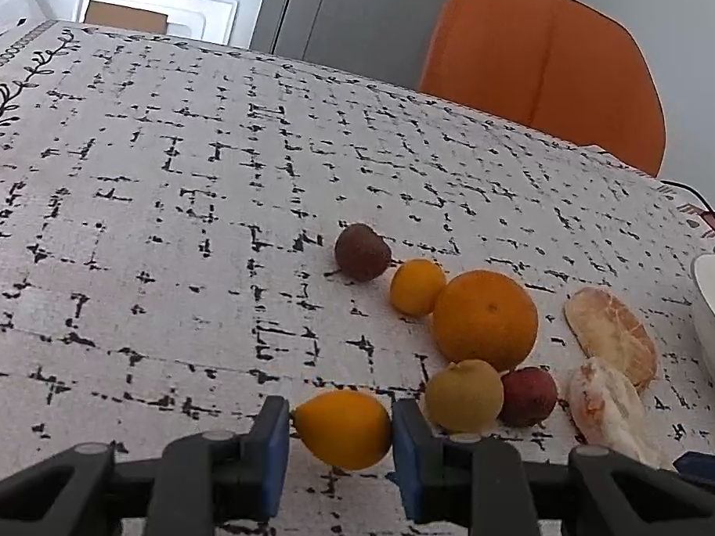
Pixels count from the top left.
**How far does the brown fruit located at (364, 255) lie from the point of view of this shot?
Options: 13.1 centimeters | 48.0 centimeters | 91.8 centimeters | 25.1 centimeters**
25.1 centimeters

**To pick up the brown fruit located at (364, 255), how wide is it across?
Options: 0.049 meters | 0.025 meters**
0.025 meters

